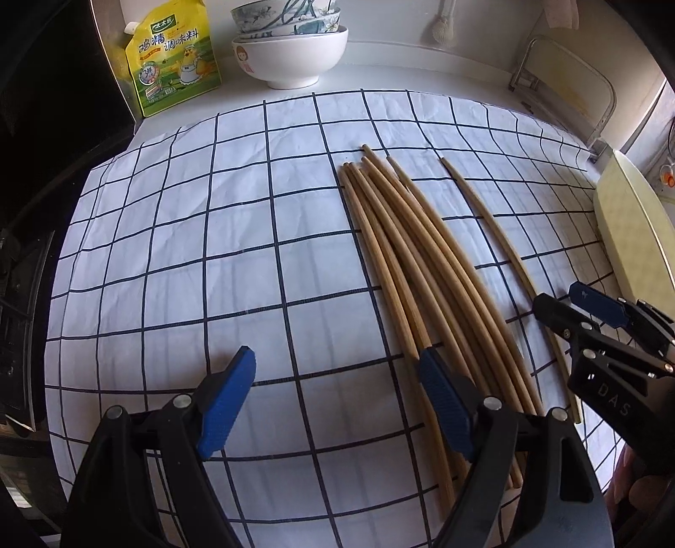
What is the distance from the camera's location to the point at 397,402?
11.8cm

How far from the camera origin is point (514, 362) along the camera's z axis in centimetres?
11.9

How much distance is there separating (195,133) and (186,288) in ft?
0.52

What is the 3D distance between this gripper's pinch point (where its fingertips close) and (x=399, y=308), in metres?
0.04

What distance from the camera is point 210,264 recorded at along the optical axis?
0.480 feet

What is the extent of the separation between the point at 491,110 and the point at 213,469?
1.302 ft

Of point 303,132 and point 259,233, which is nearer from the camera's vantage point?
point 259,233

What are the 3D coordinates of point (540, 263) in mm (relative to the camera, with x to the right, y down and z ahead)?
(159, -15, 156)

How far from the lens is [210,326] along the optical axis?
131 millimetres

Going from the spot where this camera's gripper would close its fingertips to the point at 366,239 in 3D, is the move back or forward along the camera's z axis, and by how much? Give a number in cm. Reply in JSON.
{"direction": "forward", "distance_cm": 2.1}

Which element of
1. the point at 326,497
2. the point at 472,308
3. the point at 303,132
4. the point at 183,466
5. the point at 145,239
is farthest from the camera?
the point at 303,132

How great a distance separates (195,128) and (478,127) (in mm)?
293

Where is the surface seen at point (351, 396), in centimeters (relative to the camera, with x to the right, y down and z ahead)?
(0.7, 5.6, 11.9)

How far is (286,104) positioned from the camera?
19.8 cm

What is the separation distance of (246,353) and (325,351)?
40mm

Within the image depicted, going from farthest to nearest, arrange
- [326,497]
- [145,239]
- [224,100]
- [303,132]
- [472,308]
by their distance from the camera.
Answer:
[224,100] > [303,132] > [145,239] > [472,308] > [326,497]

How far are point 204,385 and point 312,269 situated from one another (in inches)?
3.40

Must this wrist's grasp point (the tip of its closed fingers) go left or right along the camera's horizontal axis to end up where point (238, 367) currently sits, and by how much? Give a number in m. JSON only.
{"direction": "left", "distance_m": 0.041}

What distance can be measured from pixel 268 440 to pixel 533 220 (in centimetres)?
25.4

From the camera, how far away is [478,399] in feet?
0.24

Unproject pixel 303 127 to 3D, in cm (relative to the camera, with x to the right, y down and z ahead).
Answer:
(-2.9, -13.5, 19.5)

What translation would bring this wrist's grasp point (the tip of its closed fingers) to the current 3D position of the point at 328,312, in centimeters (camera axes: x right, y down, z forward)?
(-0.4, -1.9, 0.6)

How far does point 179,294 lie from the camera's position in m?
0.14

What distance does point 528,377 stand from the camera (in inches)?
4.52

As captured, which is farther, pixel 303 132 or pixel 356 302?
pixel 303 132

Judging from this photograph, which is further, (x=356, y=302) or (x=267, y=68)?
(x=267, y=68)

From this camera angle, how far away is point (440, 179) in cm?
18.1
